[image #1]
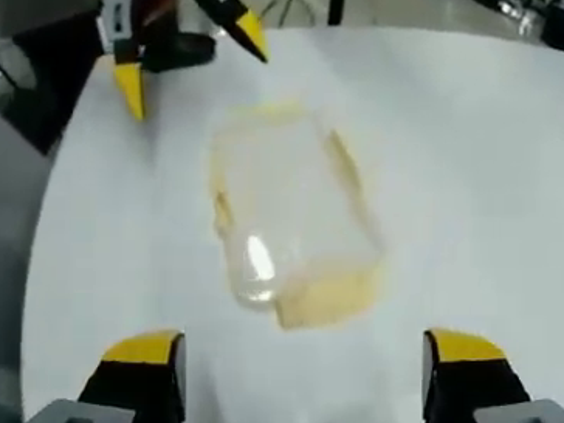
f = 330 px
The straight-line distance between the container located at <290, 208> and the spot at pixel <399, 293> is 10.2 centimeters.
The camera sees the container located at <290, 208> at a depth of 24.9 centimeters.
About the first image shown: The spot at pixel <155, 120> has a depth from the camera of 30.9 centimeters.
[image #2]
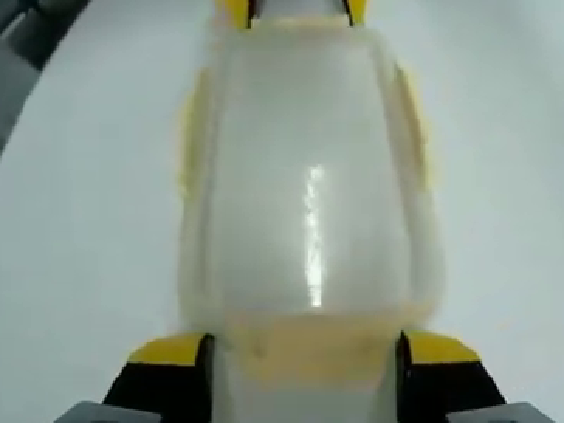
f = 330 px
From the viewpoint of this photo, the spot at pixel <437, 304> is 13.0 centimeters away.
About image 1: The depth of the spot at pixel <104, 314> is 19.3 centimeters.
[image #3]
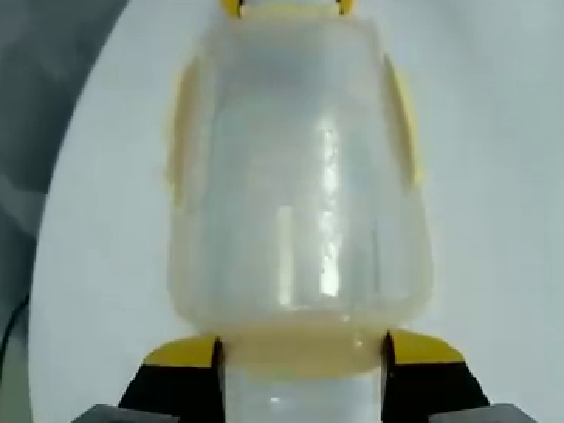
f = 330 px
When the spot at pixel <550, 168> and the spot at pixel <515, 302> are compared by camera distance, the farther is the spot at pixel <550, 168>.
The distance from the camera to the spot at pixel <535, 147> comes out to 26.1 centimeters.
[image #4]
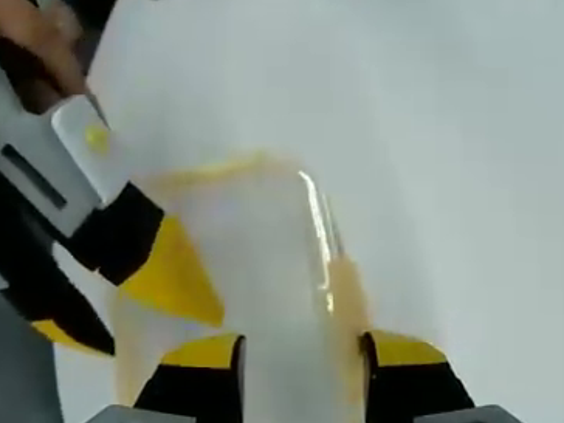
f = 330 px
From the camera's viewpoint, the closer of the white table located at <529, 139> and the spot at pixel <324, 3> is the white table located at <529, 139>.
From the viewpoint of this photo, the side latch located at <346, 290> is 20.1 centimeters away.
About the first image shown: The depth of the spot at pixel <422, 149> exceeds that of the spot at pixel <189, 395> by 12.5 centimeters.
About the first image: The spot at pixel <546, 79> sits 42.8 centimeters from the camera.
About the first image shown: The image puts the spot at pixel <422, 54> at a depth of 41.7 centimeters.
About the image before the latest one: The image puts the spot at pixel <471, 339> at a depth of 20.5 centimeters.
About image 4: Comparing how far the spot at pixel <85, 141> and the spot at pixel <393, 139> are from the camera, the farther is the spot at pixel <393, 139>.
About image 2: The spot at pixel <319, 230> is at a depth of 14.4 centimeters.
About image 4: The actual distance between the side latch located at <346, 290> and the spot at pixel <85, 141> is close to 17.0 centimeters.
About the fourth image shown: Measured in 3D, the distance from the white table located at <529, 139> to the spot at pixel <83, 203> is 28.1 centimeters.
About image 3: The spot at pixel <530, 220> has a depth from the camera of 23.6 centimeters.
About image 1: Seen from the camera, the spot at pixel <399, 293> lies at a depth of 20.9 centimeters.
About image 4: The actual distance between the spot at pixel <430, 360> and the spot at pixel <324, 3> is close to 34.2 centimeters.
